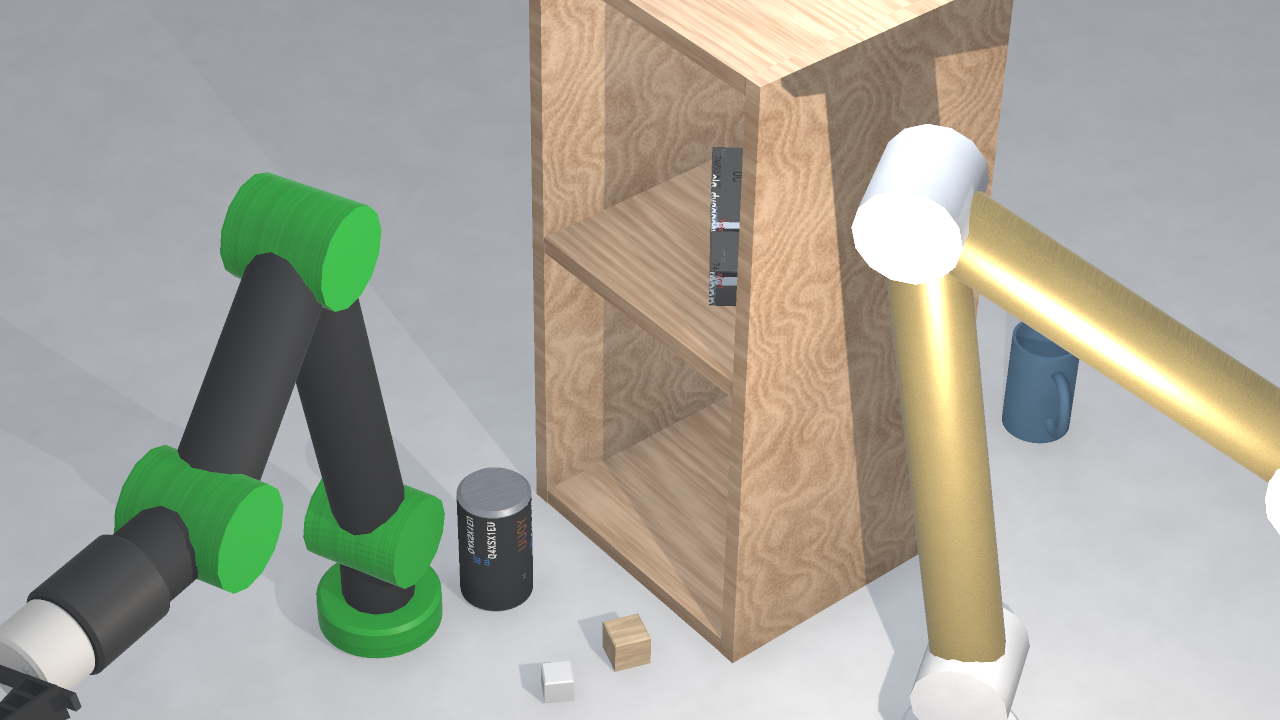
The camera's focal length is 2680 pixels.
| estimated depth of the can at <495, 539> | 2.4 m |
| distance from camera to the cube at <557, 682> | 2.3 m |
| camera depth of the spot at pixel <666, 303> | 2.3 m |
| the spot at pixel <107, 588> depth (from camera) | 1.9 m |
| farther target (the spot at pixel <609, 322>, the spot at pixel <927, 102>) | The spot at pixel <609, 322> |
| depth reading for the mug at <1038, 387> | 2.6 m |
